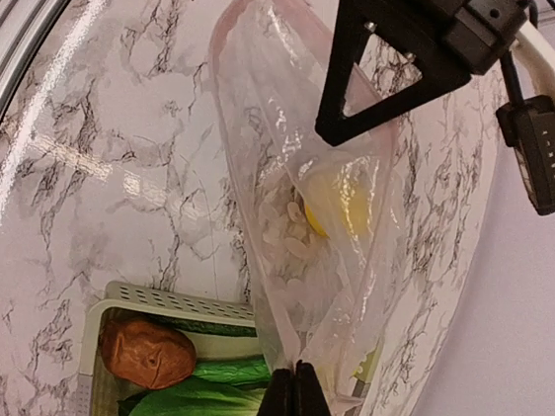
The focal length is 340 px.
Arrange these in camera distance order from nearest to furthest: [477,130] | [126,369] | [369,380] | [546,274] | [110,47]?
[126,369], [110,47], [369,380], [546,274], [477,130]

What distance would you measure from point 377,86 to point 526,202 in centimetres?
38.1

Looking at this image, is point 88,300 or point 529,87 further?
point 529,87

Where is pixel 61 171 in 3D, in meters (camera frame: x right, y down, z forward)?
(-0.192, -0.033, 0.261)

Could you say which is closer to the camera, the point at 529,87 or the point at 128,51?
the point at 128,51

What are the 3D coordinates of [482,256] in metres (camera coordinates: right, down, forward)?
(0.389, 0.092, 0.563)

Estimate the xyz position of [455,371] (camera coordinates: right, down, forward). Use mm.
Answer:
(324, 297, 514)

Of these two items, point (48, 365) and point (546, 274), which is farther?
point (546, 274)

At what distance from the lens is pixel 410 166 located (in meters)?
0.454

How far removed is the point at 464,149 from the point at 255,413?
51.0 cm

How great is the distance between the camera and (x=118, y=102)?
28.0 centimetres

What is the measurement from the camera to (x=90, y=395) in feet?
0.674

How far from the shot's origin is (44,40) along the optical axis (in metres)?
0.239

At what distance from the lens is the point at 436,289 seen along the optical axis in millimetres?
506

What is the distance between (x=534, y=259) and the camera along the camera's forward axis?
472 millimetres

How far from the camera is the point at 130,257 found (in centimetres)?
29.6

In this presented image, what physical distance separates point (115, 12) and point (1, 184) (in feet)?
0.630

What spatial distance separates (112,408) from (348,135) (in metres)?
0.342

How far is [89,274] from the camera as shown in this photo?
27.9 cm

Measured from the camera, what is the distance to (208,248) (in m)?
0.331

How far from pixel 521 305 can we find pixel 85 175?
650mm

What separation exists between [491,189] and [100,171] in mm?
648

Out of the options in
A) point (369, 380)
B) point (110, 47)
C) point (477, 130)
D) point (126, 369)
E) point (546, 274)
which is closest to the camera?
point (126, 369)
